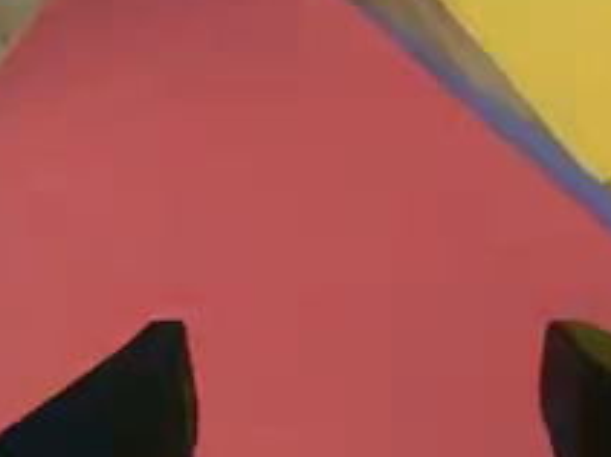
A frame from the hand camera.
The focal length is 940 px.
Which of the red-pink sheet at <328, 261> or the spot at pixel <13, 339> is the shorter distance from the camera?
Looks like the red-pink sheet at <328, 261>.

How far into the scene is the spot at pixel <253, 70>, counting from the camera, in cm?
Estimated at 33.1 centimeters.

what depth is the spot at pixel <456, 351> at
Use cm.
Maybe 28.3 centimeters.

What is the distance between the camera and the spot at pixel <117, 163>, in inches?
14.0 inches.

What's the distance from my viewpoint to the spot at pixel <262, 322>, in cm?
It's about 31.6 centimeters away.

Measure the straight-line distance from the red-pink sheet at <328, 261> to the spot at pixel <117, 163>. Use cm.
It comes to 9.9 centimeters.

